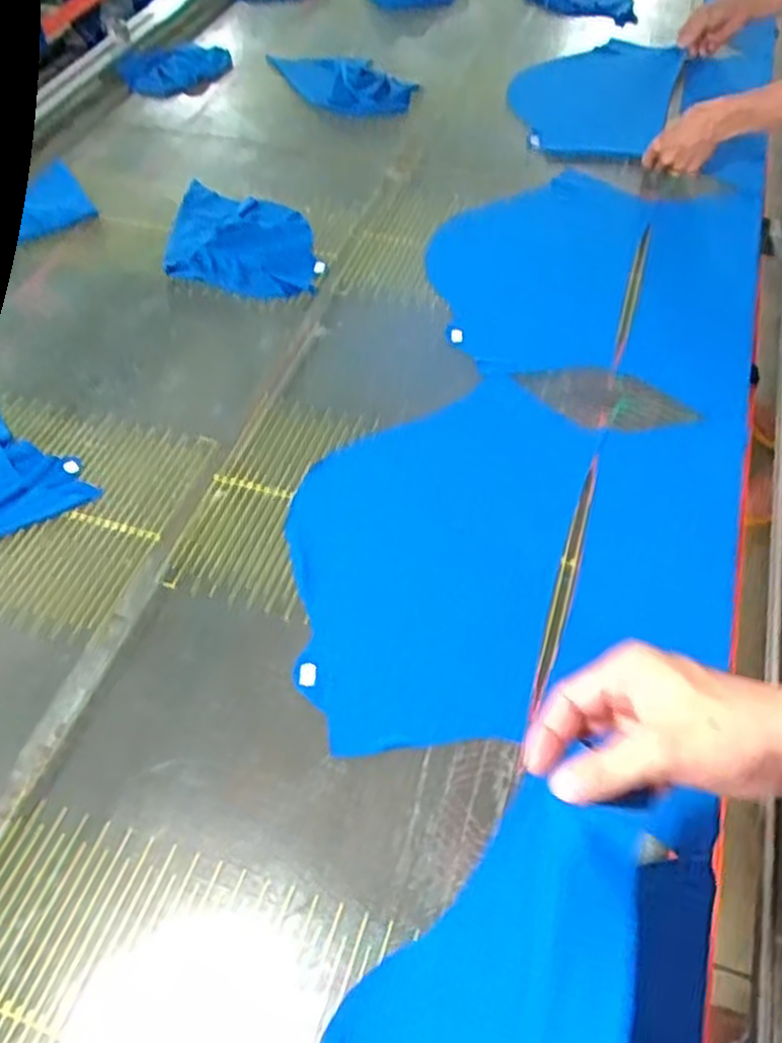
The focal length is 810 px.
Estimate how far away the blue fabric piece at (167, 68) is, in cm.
156.7
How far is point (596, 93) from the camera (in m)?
1.50
